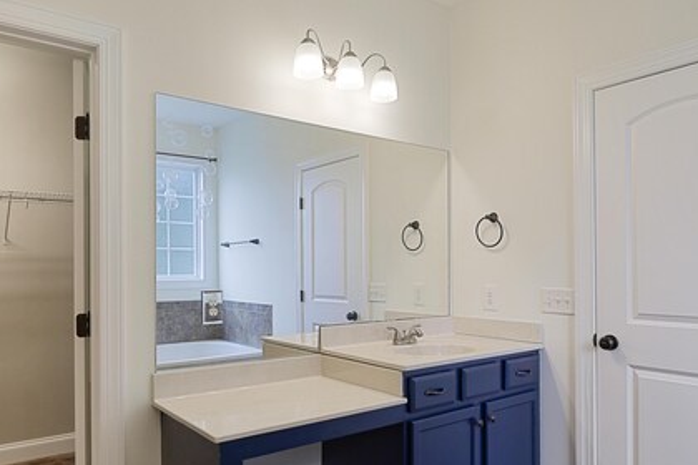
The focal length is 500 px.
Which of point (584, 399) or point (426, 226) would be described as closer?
point (584, 399)

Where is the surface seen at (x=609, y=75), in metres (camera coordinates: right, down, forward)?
(1.17, -0.70, 2.42)

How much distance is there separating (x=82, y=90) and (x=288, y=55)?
91 centimetres

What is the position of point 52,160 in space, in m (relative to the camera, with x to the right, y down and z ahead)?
(-2.09, -0.50, 3.45)

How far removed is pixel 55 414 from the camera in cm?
332

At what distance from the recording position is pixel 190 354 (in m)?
1.99

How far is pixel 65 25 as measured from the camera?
177cm

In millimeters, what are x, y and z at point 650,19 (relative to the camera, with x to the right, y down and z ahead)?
(1294, -912, 2328)

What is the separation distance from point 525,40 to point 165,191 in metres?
2.01

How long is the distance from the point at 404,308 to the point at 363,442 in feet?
2.87

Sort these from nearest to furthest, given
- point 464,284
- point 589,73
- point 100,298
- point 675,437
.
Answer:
point 100,298
point 675,437
point 589,73
point 464,284

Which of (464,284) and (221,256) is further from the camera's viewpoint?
(464,284)

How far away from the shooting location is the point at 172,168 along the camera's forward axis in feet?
6.59

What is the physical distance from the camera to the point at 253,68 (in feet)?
7.41

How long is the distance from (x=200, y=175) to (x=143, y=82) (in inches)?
16.2

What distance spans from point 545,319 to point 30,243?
3.29 meters

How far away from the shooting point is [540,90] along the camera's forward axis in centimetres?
269

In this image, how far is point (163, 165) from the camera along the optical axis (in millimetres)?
1987

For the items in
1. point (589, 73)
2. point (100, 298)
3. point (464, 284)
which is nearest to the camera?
point (100, 298)

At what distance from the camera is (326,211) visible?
8.43 ft

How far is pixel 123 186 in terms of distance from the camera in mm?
1857

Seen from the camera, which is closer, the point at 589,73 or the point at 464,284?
the point at 589,73

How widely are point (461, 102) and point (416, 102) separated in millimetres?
298
